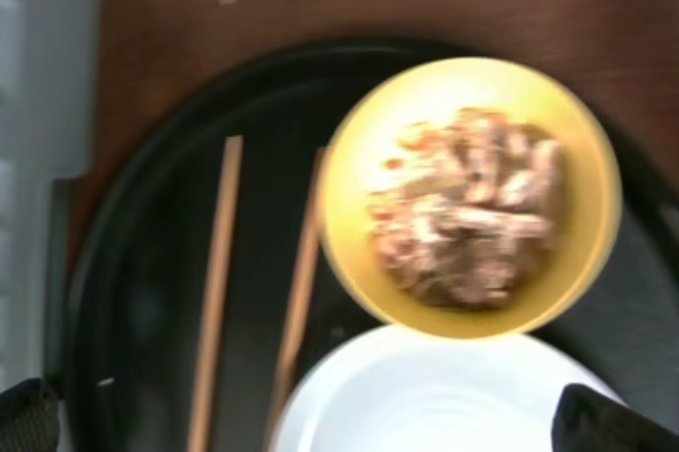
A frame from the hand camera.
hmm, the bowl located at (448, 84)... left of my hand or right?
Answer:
right
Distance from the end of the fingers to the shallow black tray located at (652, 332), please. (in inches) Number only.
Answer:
8.2
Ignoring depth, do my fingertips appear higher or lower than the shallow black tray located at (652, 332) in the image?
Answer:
lower
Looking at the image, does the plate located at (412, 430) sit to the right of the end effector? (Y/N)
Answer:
Y
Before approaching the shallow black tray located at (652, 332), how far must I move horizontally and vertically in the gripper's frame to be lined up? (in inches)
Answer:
right by 6.1, then down by 2.8
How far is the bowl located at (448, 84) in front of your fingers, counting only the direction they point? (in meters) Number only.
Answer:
0.169
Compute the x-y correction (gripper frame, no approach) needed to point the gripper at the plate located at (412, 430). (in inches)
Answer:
right by 2.2, then down by 5.5
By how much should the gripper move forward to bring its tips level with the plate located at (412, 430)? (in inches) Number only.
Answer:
5.0
